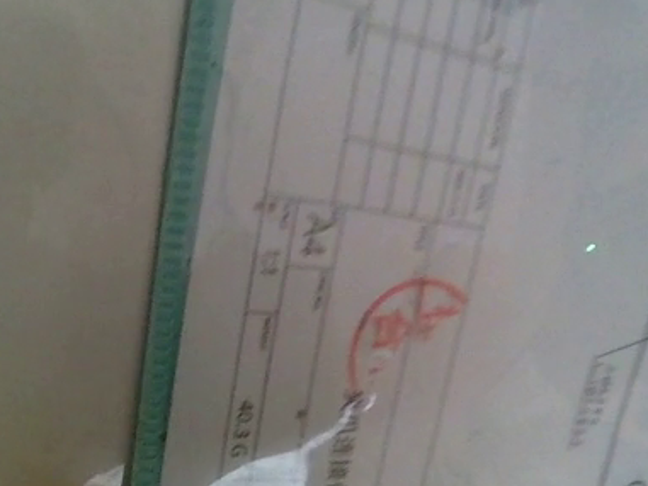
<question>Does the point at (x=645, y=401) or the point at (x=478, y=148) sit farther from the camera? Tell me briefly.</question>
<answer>Looks like the point at (x=645, y=401).</answer>
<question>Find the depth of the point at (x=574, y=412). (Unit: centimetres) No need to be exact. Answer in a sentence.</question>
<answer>I'd estimate 13 cm.</answer>
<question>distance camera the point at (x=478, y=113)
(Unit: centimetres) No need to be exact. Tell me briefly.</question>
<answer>Maybe 11 cm.</answer>
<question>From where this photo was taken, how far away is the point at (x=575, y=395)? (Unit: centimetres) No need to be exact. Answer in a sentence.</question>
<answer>That's 13 cm.</answer>
